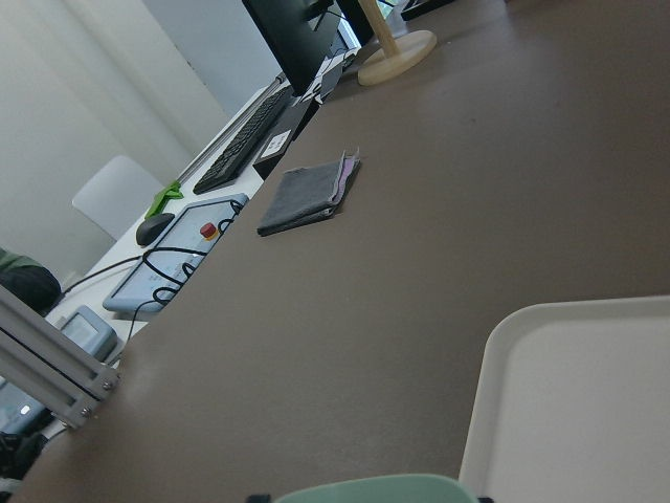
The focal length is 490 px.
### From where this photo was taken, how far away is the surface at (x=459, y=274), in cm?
~39.3 cm

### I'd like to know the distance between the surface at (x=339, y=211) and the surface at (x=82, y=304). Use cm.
~76.6 cm

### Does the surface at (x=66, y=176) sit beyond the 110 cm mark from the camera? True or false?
true

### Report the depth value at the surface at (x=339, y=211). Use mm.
~569 mm

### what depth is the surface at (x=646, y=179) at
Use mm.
~362 mm

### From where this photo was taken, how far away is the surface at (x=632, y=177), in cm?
~37.0 cm

